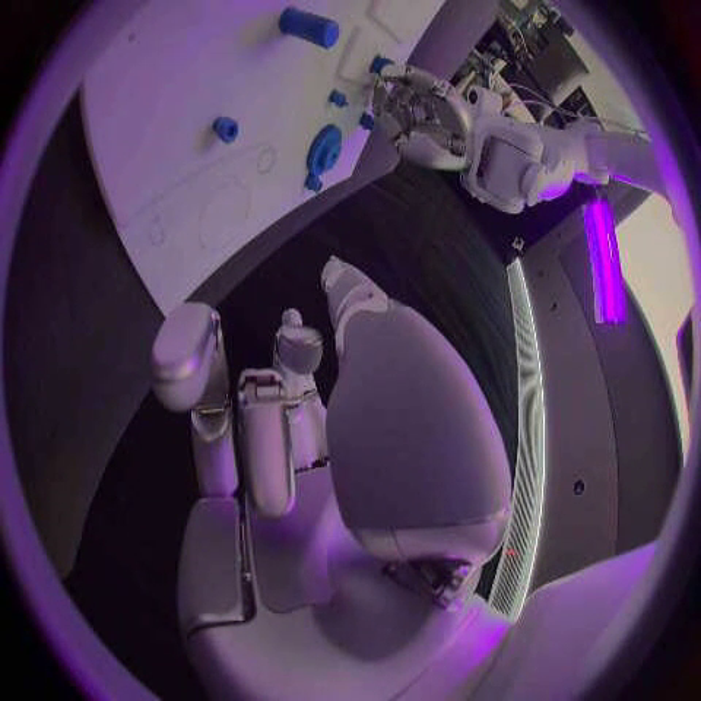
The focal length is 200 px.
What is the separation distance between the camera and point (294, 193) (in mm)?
243

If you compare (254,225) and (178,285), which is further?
(254,225)

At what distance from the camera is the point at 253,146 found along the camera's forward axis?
0.424ft

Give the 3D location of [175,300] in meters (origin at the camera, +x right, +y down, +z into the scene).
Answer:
(-0.175, -0.042, 0.158)

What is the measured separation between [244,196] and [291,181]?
8.0 centimetres

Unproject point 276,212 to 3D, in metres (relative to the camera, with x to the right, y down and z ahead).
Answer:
(-0.093, -0.152, 0.238)

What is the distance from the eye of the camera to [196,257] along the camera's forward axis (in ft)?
0.507

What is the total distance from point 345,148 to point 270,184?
16.3 centimetres

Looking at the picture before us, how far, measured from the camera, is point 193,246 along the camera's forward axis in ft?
0.466

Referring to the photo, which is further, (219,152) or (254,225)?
(254,225)

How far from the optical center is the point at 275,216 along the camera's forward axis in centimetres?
24.2

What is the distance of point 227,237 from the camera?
7.09 inches

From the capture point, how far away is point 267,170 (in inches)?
6.59

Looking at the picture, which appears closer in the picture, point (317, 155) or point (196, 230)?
point (196, 230)

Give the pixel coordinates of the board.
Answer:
(162, 132)

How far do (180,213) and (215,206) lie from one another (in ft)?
0.124

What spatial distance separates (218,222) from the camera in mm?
155

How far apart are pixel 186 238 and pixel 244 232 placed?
0.085m
